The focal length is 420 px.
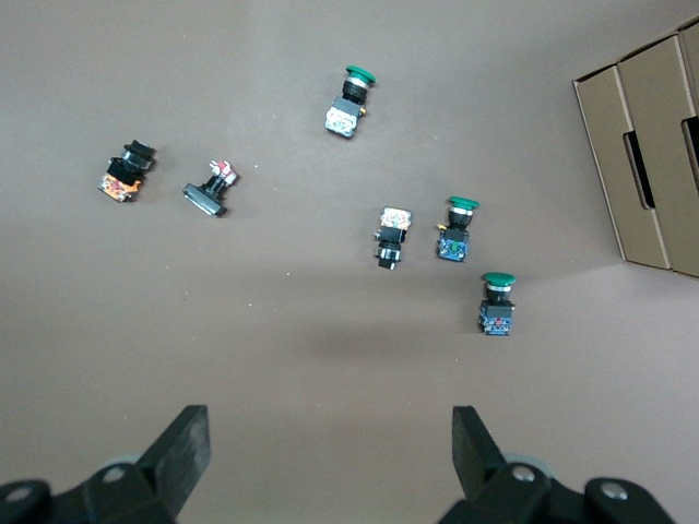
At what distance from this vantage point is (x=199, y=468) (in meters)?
0.146

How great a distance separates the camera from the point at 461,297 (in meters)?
0.565

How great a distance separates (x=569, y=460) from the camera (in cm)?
60.0

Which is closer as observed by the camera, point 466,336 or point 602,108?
point 602,108

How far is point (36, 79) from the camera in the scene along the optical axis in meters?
0.528

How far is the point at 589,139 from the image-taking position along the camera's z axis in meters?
0.529

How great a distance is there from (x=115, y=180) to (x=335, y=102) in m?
0.290

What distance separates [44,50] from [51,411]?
485mm

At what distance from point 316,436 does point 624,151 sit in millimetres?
532

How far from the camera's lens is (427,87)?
52.3cm

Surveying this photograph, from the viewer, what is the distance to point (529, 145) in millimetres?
532

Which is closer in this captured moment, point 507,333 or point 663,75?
point 663,75

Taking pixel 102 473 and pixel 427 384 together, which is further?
pixel 427 384

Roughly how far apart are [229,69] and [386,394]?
474mm

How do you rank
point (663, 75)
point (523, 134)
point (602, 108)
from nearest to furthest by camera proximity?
point (663, 75)
point (602, 108)
point (523, 134)

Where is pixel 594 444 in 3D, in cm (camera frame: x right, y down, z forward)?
(34.5, 25.8, 59.6)

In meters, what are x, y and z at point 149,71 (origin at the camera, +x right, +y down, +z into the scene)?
(-0.254, -0.241, 0.524)

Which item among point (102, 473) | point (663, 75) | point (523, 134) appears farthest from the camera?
point (523, 134)

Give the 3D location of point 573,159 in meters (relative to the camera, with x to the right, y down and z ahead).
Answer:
(0.282, -0.132, 0.534)

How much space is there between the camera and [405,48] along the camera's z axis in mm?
516

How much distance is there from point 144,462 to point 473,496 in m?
0.093

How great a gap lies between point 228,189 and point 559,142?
16.78 inches

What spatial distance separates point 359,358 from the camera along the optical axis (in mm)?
580
